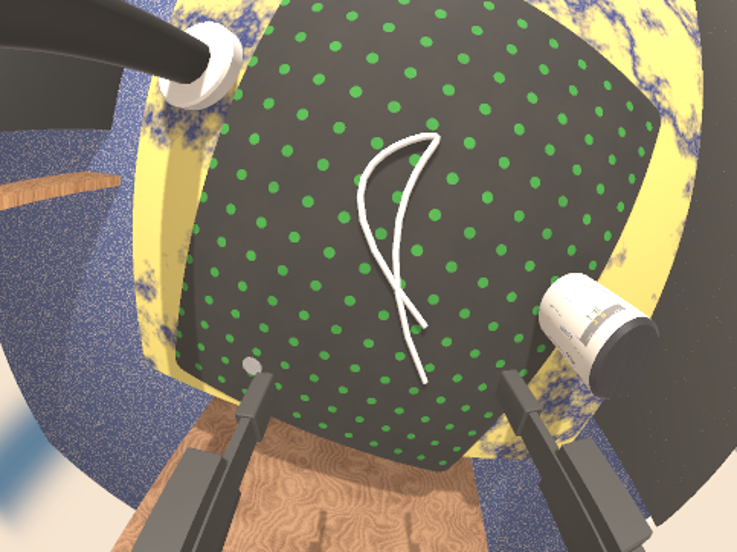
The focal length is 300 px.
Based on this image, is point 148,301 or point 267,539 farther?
point 267,539

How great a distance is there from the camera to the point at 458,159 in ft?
0.757

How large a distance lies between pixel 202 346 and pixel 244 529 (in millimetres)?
364

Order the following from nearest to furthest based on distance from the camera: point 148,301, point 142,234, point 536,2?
point 536,2, point 142,234, point 148,301

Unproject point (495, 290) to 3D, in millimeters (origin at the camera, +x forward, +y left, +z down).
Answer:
(265, -119, 14)

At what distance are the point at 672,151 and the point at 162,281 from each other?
2.011 feet

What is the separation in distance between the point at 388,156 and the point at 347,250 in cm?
8.9

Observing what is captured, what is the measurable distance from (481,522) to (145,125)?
2.871ft

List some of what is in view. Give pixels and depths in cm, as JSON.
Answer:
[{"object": "can", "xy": [598, 334], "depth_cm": 17.0}, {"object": "coin", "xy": [252, 365], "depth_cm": 31.3}]

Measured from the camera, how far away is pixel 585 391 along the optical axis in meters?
0.301

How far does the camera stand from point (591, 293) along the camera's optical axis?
0.204m

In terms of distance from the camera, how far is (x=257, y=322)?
0.296m

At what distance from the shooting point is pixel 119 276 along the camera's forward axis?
3.552 ft

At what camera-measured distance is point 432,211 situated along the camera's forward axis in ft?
0.810

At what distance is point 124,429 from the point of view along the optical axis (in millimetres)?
1532

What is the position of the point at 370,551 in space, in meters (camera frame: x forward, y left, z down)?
(0.382, -0.004, 0.495)

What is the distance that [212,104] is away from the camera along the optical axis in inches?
9.00
